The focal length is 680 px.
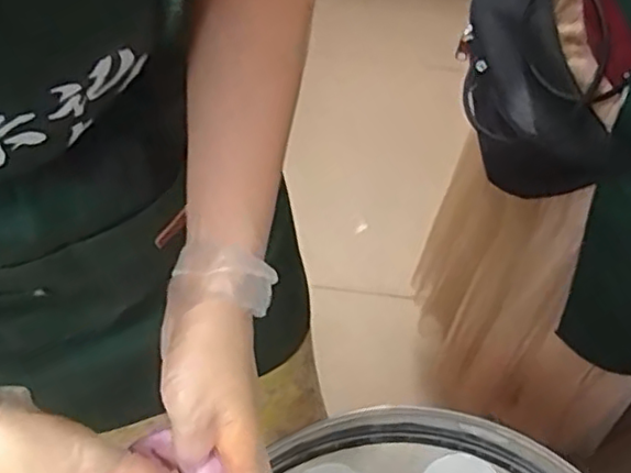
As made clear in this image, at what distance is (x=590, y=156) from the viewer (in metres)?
0.59

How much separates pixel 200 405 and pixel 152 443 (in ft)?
0.23

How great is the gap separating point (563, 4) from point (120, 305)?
45.3cm

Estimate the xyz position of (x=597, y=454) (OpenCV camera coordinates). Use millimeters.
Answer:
(358, 277, 813)

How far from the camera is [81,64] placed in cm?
33.0

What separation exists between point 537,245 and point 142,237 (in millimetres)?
418

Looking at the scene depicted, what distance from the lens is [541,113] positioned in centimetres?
60.8

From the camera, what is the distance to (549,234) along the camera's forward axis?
2.289ft

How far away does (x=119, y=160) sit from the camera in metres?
0.45

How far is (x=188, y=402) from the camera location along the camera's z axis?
35.6cm

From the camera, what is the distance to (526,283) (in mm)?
752

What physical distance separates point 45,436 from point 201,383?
8.5 cm

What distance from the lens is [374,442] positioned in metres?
0.70

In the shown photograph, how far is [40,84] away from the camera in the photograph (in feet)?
1.05

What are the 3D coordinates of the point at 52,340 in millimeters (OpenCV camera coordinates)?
(-228, 93, 592)

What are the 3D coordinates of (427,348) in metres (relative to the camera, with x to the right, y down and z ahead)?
(0.223, 0.227, 1.324)

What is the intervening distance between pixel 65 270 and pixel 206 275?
0.538ft
